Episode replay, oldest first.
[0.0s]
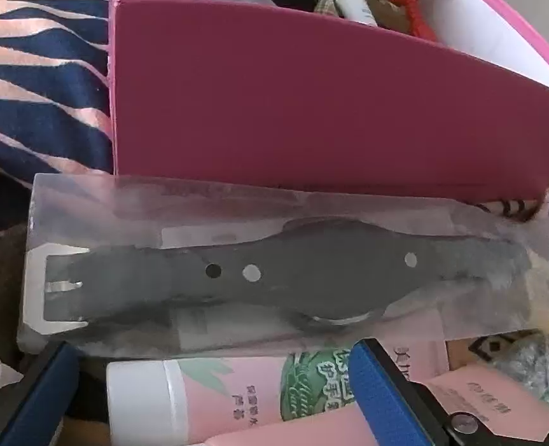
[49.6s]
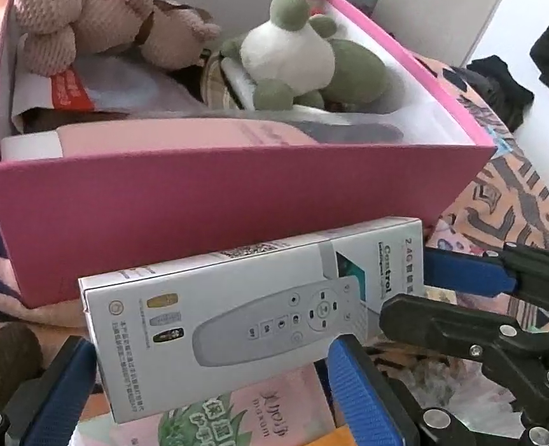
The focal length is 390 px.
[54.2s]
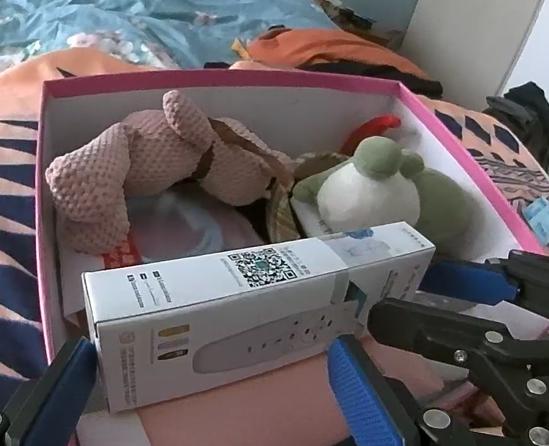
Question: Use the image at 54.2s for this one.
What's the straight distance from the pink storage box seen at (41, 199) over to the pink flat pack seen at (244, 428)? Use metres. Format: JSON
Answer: {"value_m": 0.126}

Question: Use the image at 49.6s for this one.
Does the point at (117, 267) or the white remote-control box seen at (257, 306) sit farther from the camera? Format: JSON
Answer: {"value": "point at (117, 267)"}

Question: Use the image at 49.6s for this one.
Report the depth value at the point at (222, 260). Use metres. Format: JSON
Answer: {"value_m": 0.126}

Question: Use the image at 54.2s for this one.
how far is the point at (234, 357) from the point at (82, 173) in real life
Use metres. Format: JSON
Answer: {"value_m": 0.102}

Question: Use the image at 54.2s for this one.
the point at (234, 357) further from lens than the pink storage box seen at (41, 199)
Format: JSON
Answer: {"value": false}

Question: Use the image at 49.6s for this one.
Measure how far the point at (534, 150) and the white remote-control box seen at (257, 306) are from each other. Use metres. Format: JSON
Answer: {"value_m": 1.817}

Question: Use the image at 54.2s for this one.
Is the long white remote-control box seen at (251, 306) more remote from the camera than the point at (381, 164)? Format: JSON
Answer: {"value": false}

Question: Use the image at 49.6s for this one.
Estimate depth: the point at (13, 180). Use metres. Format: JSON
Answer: {"value_m": 0.101}

